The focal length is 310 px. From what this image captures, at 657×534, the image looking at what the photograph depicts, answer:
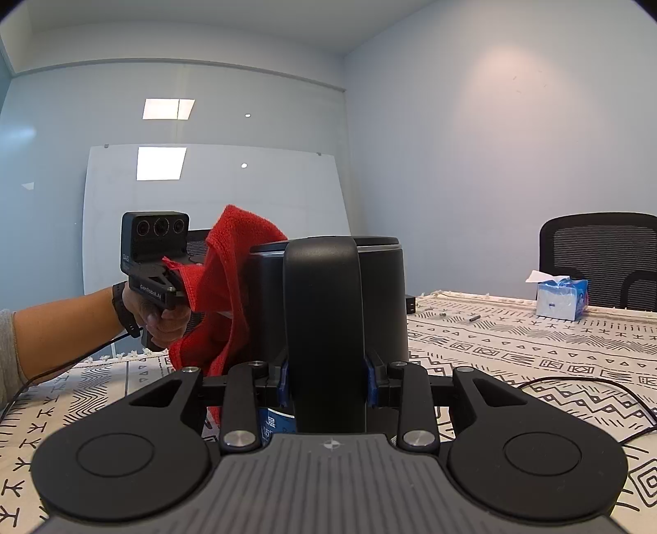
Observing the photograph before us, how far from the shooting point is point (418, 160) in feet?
6.336

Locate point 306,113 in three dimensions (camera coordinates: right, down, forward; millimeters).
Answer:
(-220, -1377, 2217)

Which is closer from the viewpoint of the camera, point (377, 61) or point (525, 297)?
point (525, 297)

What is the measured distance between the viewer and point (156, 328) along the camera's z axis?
0.330 meters

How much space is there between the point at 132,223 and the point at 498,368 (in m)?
0.490

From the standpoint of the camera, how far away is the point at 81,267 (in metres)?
1.334

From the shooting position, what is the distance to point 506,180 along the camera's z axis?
4.809ft

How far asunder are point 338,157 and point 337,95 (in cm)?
64.6

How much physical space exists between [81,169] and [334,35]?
225.6cm

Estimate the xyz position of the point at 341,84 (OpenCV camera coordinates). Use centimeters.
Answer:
(6.7, -180.9, 236.7)

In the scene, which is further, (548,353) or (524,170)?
(524,170)

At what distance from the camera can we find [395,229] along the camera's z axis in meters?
2.163

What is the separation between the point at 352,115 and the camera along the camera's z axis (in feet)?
7.753

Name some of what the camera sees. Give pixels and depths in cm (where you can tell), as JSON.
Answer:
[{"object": "patterned tablecloth", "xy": [534, 370], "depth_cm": 32.0}, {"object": "black cable", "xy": [583, 378]}, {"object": "red cloth", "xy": [224, 288]}, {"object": "dark container", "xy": [382, 296]}]

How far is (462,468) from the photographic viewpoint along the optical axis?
50mm

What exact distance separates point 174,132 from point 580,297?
7.270 ft

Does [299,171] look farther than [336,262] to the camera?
Yes

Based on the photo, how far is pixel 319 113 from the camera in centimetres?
228.9
